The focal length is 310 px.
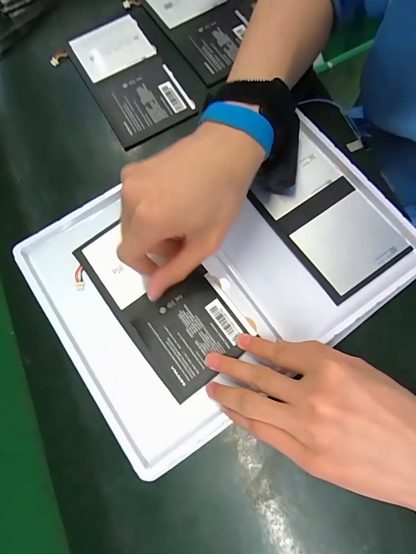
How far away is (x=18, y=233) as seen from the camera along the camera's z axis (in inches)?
12.36

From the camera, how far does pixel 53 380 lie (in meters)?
0.27

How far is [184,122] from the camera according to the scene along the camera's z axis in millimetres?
339

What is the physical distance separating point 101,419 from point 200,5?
0.47 metres

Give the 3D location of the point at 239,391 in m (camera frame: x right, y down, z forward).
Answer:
(0.023, 0.084, 0.228)

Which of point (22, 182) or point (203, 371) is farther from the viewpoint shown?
point (22, 182)

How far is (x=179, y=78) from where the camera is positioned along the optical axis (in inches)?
13.73

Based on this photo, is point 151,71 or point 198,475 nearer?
point 198,475

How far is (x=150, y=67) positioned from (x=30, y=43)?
0.545 ft

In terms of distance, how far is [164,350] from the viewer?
0.897 feet

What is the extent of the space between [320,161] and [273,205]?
0.228 feet

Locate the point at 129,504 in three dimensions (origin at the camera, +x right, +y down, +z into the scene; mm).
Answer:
(-62, 178, 244)

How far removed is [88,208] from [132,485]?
243mm

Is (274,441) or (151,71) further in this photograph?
(151,71)

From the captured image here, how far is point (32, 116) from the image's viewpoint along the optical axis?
343 millimetres

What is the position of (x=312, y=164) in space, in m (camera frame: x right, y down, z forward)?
(0.106, -0.114, 0.315)

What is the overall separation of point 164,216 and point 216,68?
9.91 inches

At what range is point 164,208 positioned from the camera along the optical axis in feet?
0.67

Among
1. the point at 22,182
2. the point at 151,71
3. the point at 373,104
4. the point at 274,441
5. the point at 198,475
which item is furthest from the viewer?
the point at 151,71

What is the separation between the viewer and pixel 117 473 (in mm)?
247

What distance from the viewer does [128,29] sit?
0.37 m

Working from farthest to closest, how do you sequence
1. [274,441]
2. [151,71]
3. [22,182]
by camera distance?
[151,71]
[22,182]
[274,441]

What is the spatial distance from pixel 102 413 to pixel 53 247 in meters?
0.16
